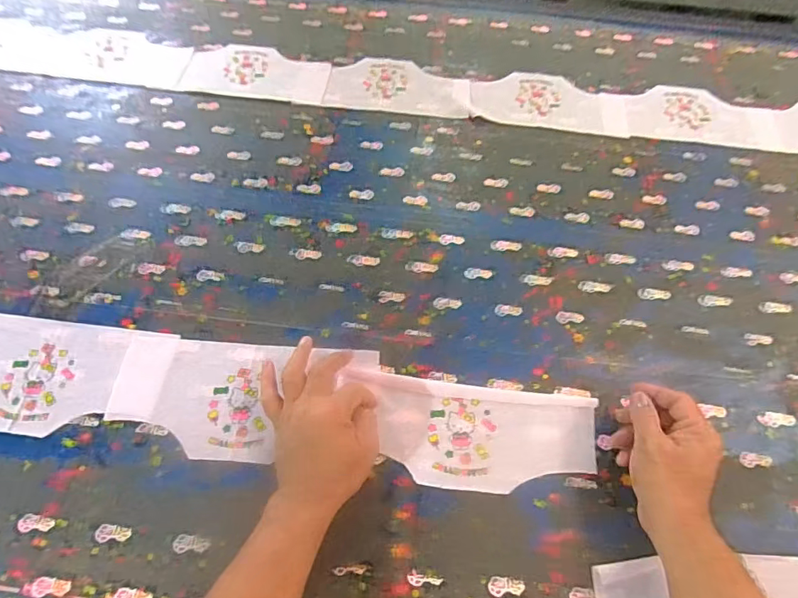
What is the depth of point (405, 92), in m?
0.795
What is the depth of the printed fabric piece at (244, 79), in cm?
80.8
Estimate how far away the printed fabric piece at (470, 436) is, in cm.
51.6
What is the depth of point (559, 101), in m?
0.789
